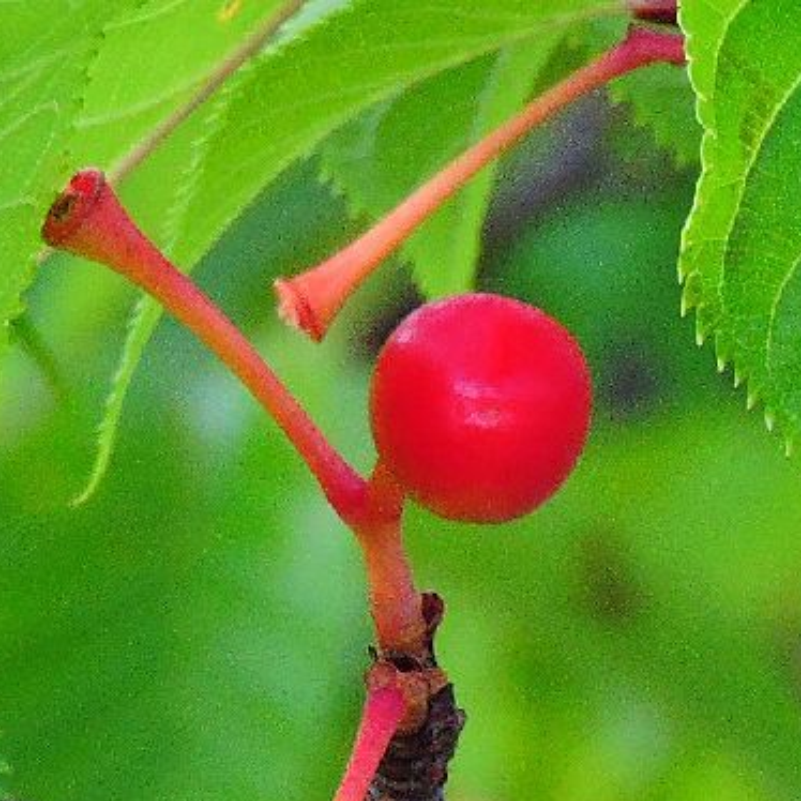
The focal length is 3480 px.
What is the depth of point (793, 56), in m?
0.134
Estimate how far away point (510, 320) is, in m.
0.152
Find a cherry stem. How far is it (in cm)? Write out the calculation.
Location: (425, 200)
Opposite edges: (283, 315), (665, 11)
Span in the image = √((665 - 283)² + (315 - 11)²) = 488 px
Actual span ≈ 2.1 cm
Depth = focal length × actual span / span in the image = 3480 × 2.1 / 488 = 15.0 cm
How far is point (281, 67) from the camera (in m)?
0.161
